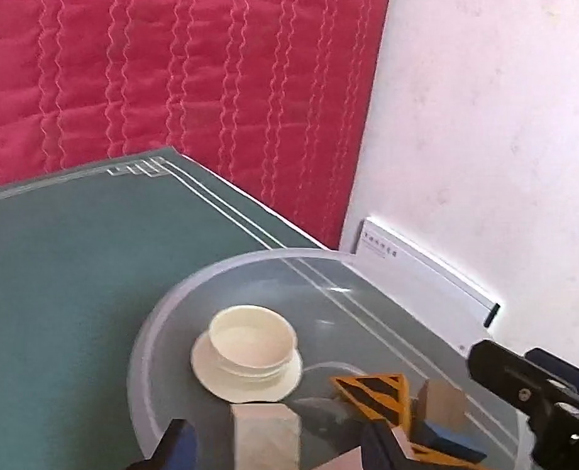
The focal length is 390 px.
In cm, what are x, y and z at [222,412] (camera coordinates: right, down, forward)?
(-3.6, 9.3, 18.8)

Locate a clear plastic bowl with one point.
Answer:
(154,337)

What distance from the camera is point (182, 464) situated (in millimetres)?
87

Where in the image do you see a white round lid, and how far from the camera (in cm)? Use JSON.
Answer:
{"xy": [248, 352], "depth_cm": 20.2}

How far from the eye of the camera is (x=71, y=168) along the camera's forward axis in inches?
18.65

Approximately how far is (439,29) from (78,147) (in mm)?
727

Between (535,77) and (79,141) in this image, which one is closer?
(79,141)

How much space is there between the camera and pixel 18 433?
0.15 m

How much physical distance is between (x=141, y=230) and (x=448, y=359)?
285 mm

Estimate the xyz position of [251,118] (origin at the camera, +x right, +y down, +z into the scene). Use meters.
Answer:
(-0.067, -0.215, 0.684)

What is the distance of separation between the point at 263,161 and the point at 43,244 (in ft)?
1.60

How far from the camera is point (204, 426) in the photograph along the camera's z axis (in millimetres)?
176

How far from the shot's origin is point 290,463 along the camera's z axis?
14.9 centimetres

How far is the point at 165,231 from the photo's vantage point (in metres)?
0.35

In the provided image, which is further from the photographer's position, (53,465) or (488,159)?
(488,159)

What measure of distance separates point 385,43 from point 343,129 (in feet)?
0.81

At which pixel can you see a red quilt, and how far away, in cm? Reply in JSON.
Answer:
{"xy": [91, 41], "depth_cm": 44.7}

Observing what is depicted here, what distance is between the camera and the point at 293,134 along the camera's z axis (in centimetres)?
76.2

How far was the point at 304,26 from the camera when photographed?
660mm

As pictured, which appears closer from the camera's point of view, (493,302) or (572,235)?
(572,235)

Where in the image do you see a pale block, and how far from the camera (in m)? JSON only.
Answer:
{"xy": [266, 460], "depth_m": 0.147}
